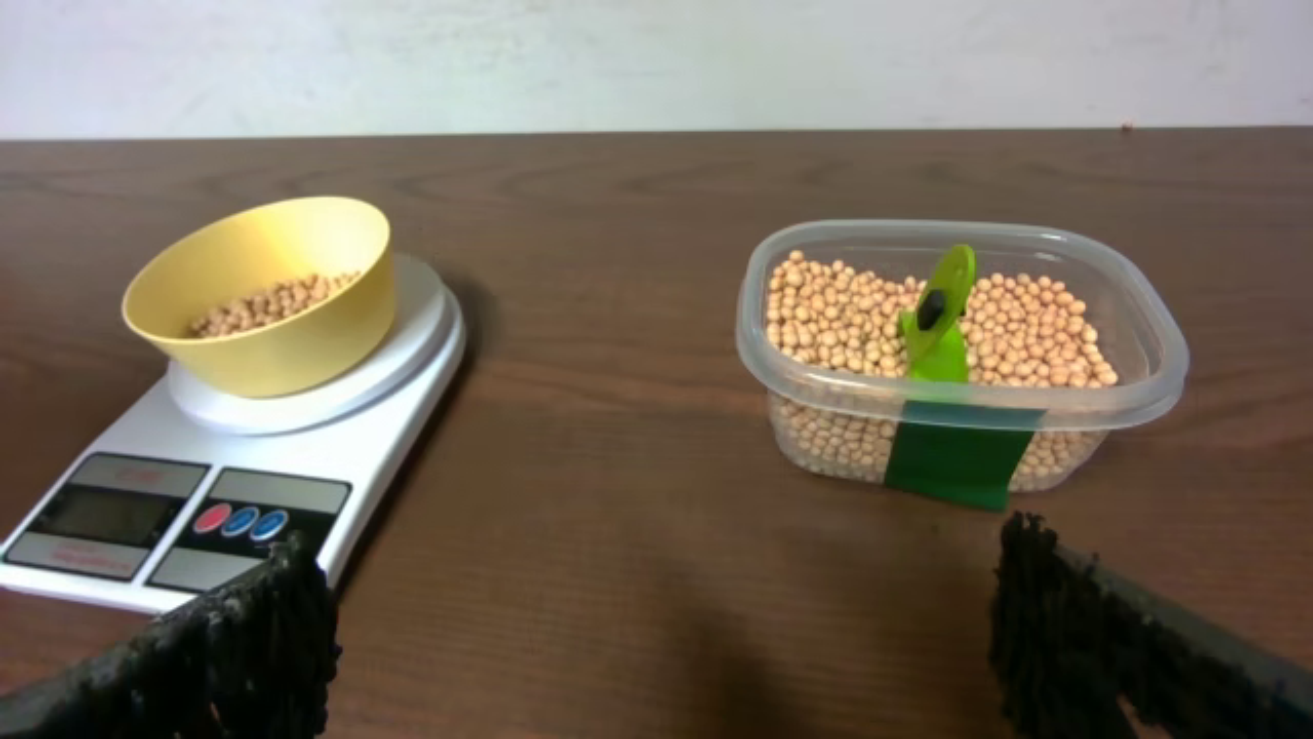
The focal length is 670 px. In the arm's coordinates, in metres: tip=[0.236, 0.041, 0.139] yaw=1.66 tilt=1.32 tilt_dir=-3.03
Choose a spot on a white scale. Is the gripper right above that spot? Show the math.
White scale: pixel (216, 473)
Where the gripper would land: below the image
Offset right in the image: about -0.204 m
Offset up in the image: about 0.144 m
Image right, in the arm's axes = (cos(yaw), sin(yaw)) = (cos(1.66), sin(1.66)) = (-0.089, 0.996)
Image up, in the arm's axes = (-sin(yaw), cos(yaw)) = (-0.996, -0.089)
Move = offset right * image right + offset up * image up = -0.204 * (-0.089, 0.996) + 0.144 * (-0.996, -0.089) = (-0.125, -0.216) m
Target = tip + move = (0.236, 0.041) + (-0.125, -0.216) = (0.111, -0.175) m
Length of the move = sqrt((-0.125)^2 + (-0.216)^2) = 0.250 m
Lined up (within 0.02 m)? 0.250 >= 0.02, so no
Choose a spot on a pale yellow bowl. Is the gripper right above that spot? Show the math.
Pale yellow bowl: pixel (284, 239)
Where the gripper would land: below the image
Offset right in the image: about -0.203 m
Offset up in the image: about 0.263 m
Image right, in the arm's axes = (cos(yaw), sin(yaw)) = (cos(1.66), sin(1.66)) = (-0.089, 0.996)
Image up, in the arm's axes = (-sin(yaw), cos(yaw)) = (-0.996, -0.089)
Move = offset right * image right + offset up * image up = -0.203 * (-0.089, 0.996) + 0.263 * (-0.996, -0.089) = (-0.244, -0.226) m
Target = tip + move = (0.236, 0.041) + (-0.244, -0.226) = (-0.008, -0.185) m
Length of the move = sqrt((-0.244)^2 + (-0.226)^2) = 0.333 m
Lined up (within 0.02 m)? 0.333 >= 0.02, so no
